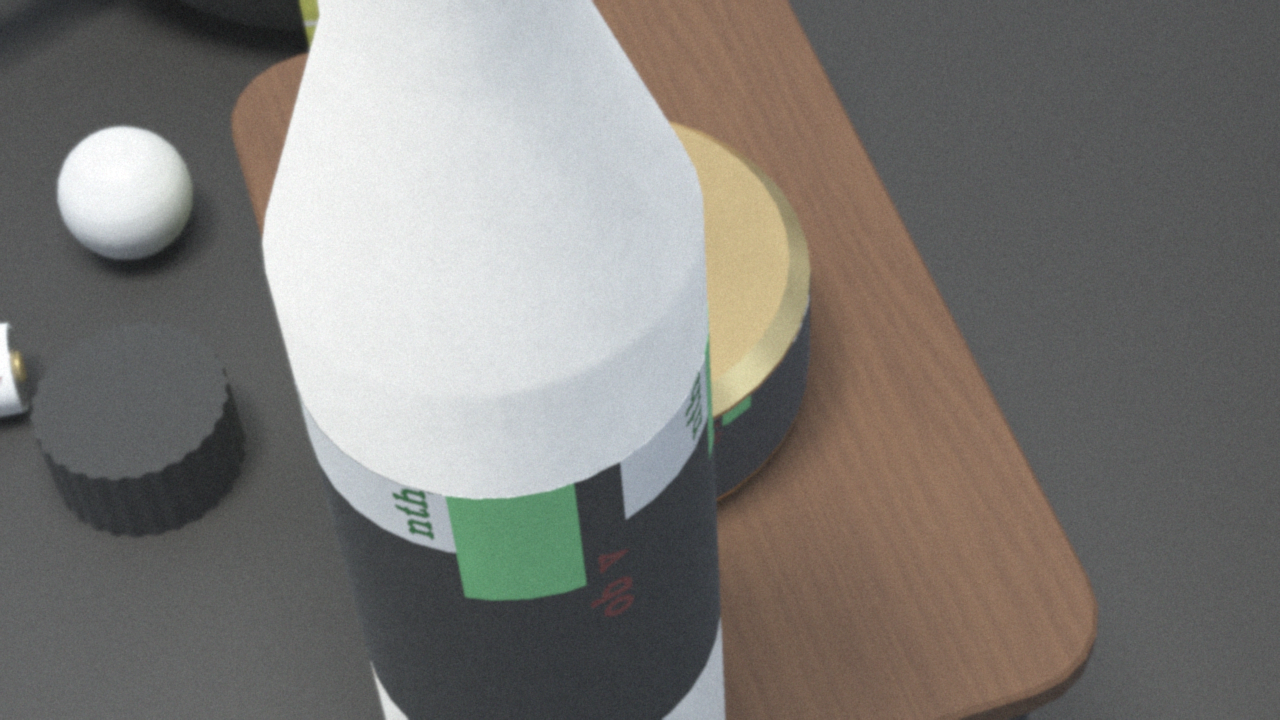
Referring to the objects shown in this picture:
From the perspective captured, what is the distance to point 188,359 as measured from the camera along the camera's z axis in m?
0.665

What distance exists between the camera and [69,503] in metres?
0.666

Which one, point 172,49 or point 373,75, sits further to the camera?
point 172,49

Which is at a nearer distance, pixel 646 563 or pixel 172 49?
pixel 646 563

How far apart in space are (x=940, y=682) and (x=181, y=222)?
14.03 inches

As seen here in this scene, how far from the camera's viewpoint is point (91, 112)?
76.7 centimetres

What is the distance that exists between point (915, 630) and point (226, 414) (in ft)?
0.911

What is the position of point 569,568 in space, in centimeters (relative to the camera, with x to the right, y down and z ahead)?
(-1.0, 3.0, 33.8)

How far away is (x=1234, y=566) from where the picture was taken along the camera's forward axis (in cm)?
63.9

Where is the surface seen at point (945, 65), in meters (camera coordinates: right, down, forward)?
(0.098, -0.095, 0.761)

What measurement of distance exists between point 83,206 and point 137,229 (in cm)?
1.7

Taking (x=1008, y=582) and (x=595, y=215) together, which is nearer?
(x=595, y=215)

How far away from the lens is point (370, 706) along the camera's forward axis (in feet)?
2.052

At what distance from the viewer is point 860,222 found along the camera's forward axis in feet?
1.643

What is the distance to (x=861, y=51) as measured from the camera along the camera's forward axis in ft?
2.515

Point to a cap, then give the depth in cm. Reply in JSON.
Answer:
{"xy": [139, 429], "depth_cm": 65.1}

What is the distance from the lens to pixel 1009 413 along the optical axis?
67.4 centimetres

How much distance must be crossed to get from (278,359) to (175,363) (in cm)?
4.2
